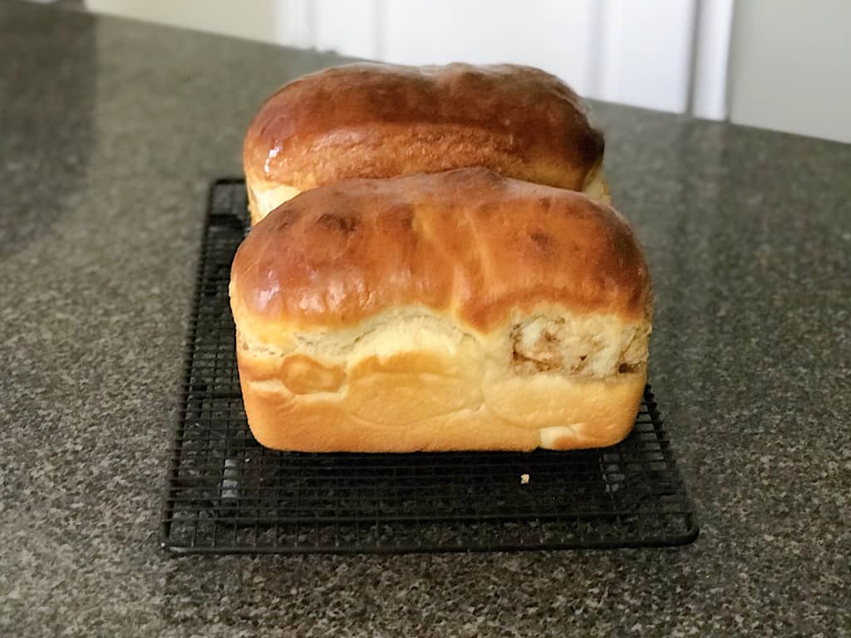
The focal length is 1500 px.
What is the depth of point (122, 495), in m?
0.775
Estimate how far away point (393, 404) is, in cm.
75.5
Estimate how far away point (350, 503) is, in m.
0.751
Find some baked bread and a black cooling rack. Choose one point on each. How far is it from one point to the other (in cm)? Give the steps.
Baked bread: pixel (440, 318), depth ≈ 73.8 cm
Black cooling rack: pixel (390, 485), depth ≈ 75.7 cm
Gap across the image ≈ 8.8 cm
Depth gap = 75.7 - 73.8 = 1.9 cm
Total distance = √(gap across the image² + depth gap²) = √(8.8² + 1.9²) = 9.0 cm
